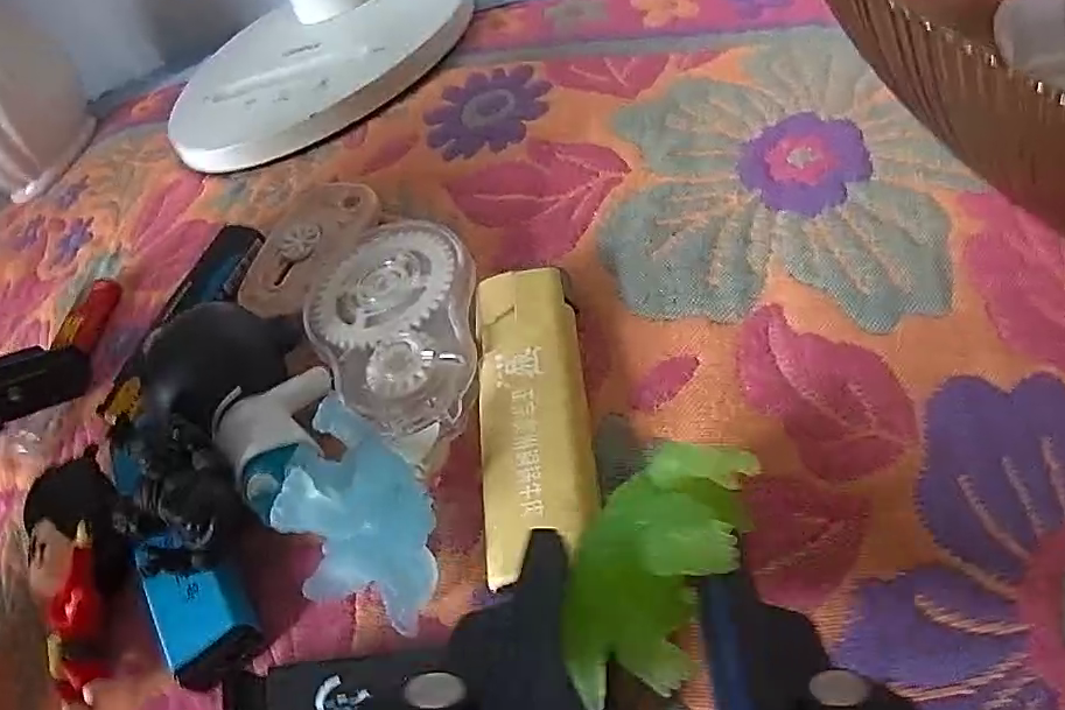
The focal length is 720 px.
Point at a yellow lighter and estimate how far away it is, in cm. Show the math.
Location: (534, 413)
Edge pixels: (480, 429), (587, 424)
Apparent size = sqrt((587 - 480)^2 + (429 - 424)^2) = 107 px
Real size: about 2.3 cm
Distance from the camera = focal length * real size / apparent size = 720 * 2.3 / 107 = 15.5 cm
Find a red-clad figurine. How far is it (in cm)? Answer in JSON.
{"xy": [75, 543], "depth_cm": 13.6}
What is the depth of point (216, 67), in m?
0.303
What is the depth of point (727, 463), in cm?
12.9
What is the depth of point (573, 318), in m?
0.170
